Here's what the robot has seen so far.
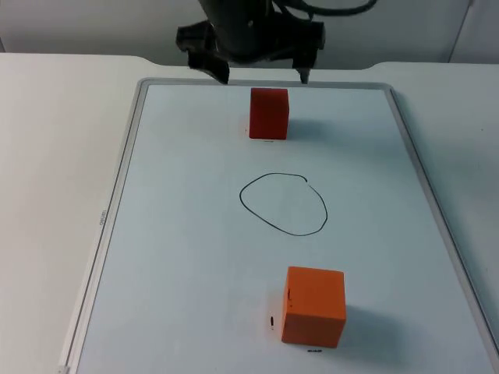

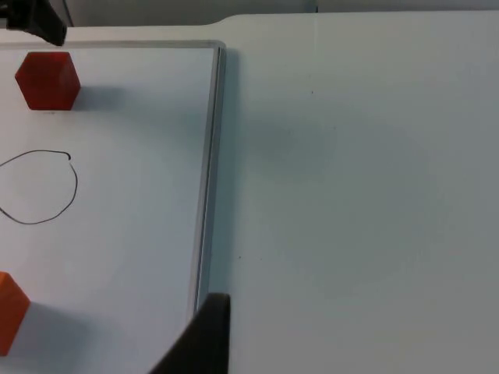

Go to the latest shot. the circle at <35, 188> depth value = 0.50 meters
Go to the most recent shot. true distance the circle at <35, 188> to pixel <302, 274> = 0.29 meters
